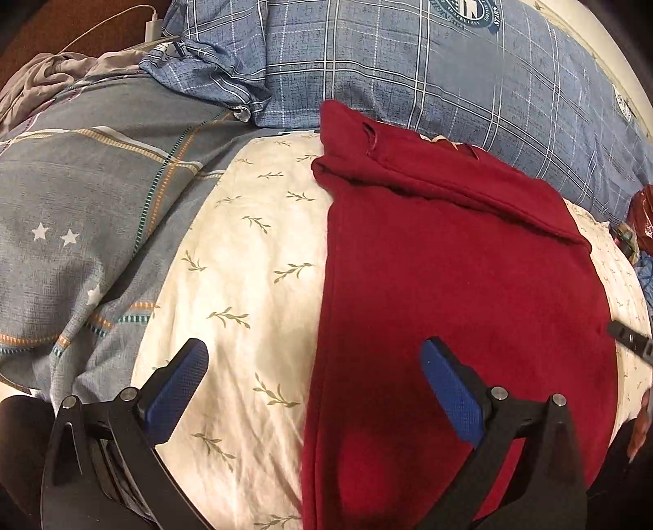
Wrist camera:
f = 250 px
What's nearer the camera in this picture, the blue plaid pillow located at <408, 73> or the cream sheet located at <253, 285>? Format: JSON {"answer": "cream sheet"}
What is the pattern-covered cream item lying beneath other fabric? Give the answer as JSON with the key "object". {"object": "sheet"}
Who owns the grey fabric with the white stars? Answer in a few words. Can't tell from the photo.
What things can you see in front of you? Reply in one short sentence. I see a red garment, a cream leaf-print sheet, blue plaid fabric, grey fabric with stars, and my two grippers.
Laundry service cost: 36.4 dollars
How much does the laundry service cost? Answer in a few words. 36.4 dollars
